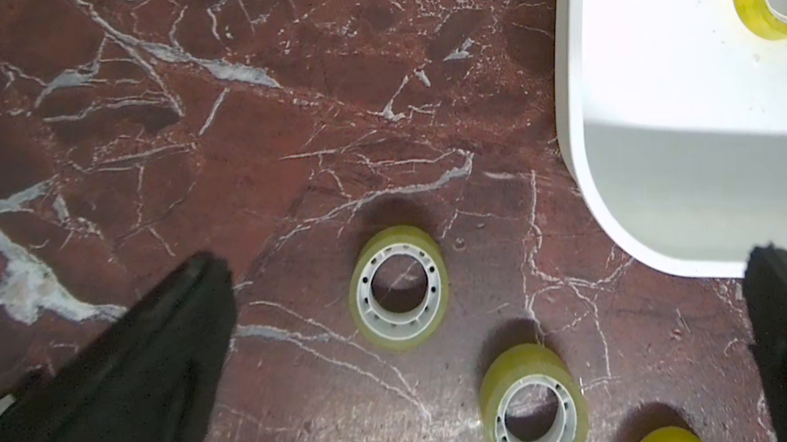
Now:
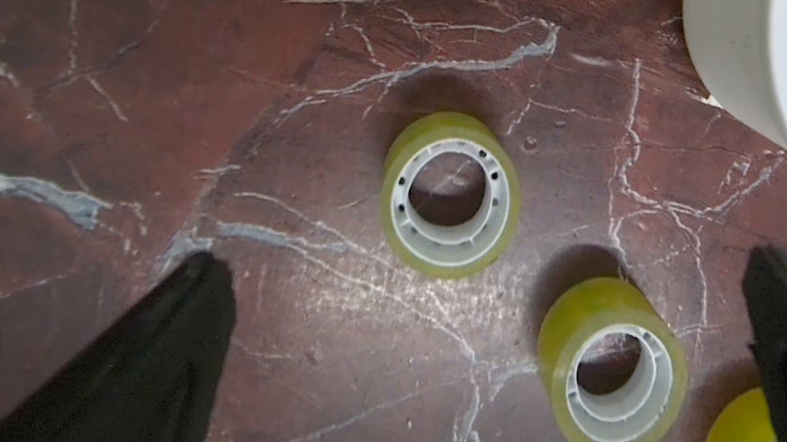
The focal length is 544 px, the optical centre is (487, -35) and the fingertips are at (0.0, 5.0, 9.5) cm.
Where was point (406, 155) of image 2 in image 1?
[365, 259]
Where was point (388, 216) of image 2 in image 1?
[356, 308]
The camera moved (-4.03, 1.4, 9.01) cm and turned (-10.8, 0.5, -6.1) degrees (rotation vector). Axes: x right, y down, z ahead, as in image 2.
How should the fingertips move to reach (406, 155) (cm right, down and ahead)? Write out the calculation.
Same point in image 1: (365, 259)
Lens distortion: small
Corrected for the turn = (365, 259) rotated by (10.8, -0.5, 6.1) degrees = (346, 125)
Parallax in x = 346 - 406 = -60 px
Pixels from centre = 346 - 487 = -141 px
Depth = (focal length * move right - pixels from centre * move ahead) / parallax = (544 * (-4.03) - (-141) * 9.01) / (-60) = (-2192.32 - (-1270.41)) / (-60) = -921.91 / (-60) = 15.4 cm
Right of the camera ≈ -2.3 cm
Down from the camera ≈ 5.0 cm
Offset = (right, down, depth) - fingertips = (-2.3, 5.0, 15.4) - (0.0, 5.0, 9.5) = (-2.3, 0.0, 5.9) cm
Between the fingers? no
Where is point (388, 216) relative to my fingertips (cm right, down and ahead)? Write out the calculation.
Same point in image 1: (356, 308)
Lens distortion: small
Corrected for the turn = (356, 308) rotated by (10.8, -0.5, 6.1) degrees = (335, 165)
Parallax in x = 335 - 388 = -53 px
Pixels from centre = 335 - 487 = -152 px
Depth = (focal length * move right - pixels from centre * move ahead) / parallax = (544 * (-4.03) - (-152) * 9.01) / (-53) = (-2192.32 - (-1369.52)) / (-53) = -822.8 / (-53) = 15.5 cm
Right of the camera ≈ -2.8 cm
Down from the camera ≈ 6.7 cm
Offset = (right, down, depth) - fingertips = (-2.8, 6.7, 15.5) - (0.0, 5.0, 9.5) = (-2.8, 1.7, 6.0) cm
Between the fingers? no
